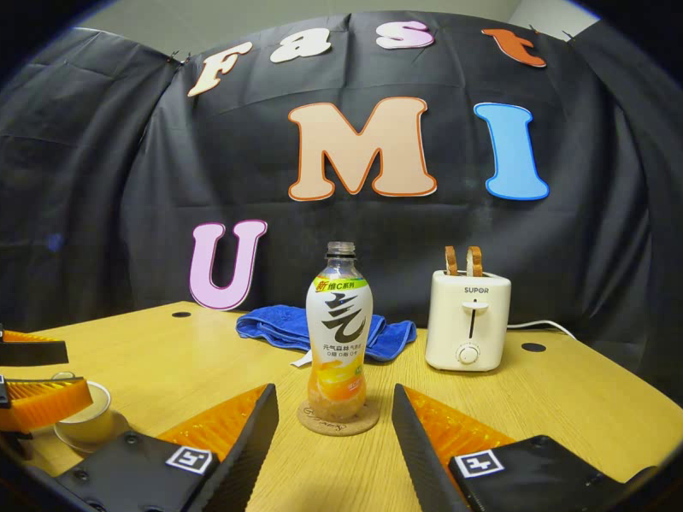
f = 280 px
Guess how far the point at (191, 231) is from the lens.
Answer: I'd estimate 78.3 cm.
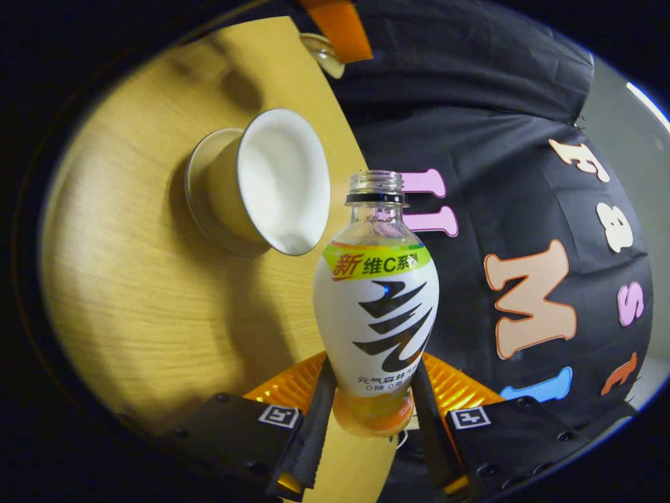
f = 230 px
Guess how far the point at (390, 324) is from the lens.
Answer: I'd estimate 8.2 cm.
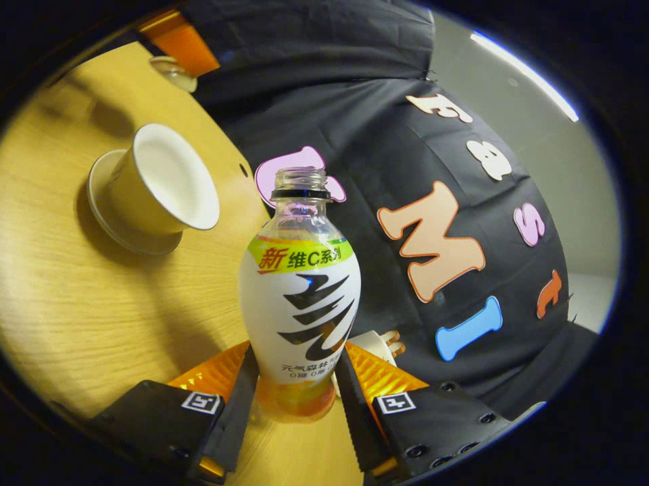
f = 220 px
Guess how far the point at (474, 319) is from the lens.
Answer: I'd estimate 61.3 cm.
